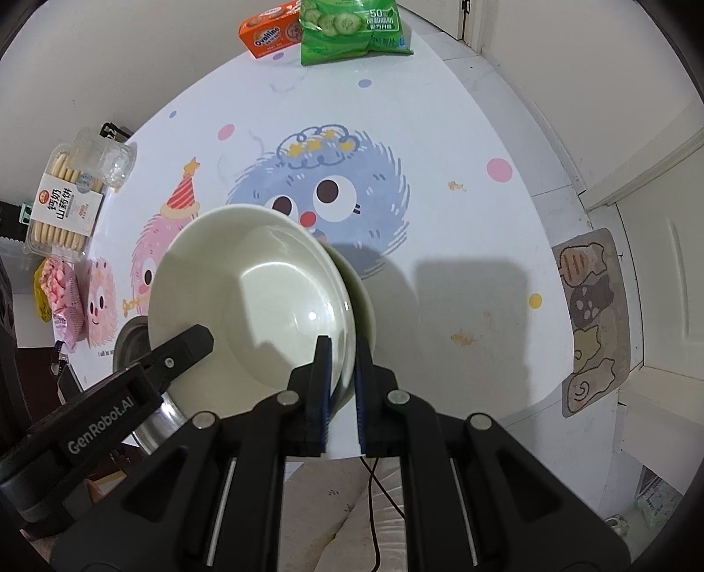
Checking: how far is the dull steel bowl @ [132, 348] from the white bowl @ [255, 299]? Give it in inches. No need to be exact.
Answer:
8 inches
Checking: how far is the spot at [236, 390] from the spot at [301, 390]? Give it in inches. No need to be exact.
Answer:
3 inches
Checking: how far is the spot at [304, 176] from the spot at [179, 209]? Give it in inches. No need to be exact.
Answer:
7 inches
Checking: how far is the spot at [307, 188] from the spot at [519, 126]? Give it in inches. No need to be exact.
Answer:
44 inches
